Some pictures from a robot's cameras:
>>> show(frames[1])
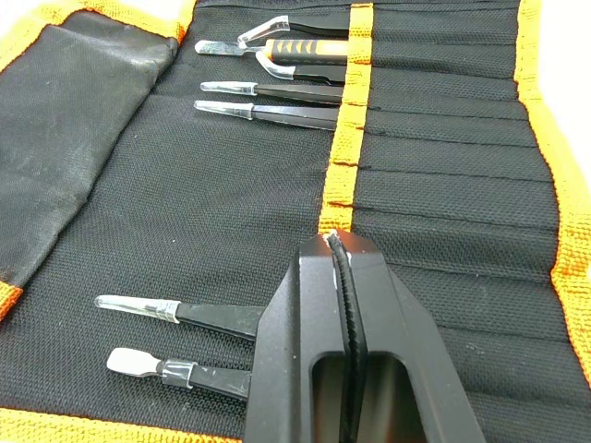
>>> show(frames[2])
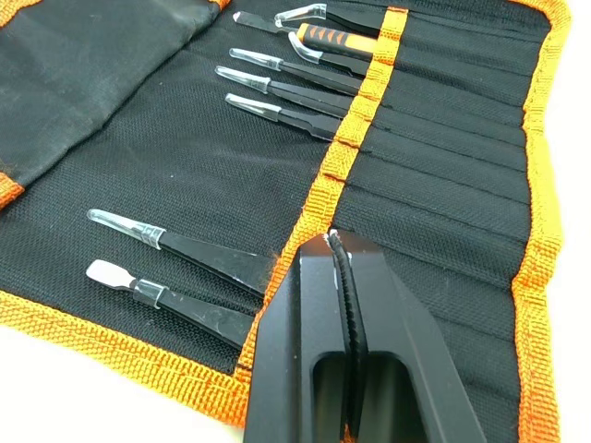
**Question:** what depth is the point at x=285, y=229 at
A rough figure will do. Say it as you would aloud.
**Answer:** eleven centimetres

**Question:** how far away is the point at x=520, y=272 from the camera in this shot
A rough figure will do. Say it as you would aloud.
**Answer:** ten centimetres

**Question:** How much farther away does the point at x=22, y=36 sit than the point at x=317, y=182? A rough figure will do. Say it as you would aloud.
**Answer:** four centimetres

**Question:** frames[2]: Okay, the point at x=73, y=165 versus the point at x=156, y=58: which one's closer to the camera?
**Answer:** the point at x=73, y=165

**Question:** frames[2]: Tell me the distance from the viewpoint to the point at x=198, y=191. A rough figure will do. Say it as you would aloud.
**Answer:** eleven centimetres

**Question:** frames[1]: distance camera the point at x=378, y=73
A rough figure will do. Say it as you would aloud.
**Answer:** fifteen centimetres

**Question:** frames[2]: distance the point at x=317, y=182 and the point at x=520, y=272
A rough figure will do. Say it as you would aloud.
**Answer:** six centimetres

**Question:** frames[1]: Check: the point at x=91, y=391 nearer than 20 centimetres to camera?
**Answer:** yes

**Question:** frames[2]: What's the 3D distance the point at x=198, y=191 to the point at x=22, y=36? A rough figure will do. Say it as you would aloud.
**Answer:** twelve centimetres

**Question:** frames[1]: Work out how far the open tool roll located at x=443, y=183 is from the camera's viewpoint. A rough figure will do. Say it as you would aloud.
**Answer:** eleven centimetres

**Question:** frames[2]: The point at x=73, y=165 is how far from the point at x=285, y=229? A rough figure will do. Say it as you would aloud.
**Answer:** eight centimetres

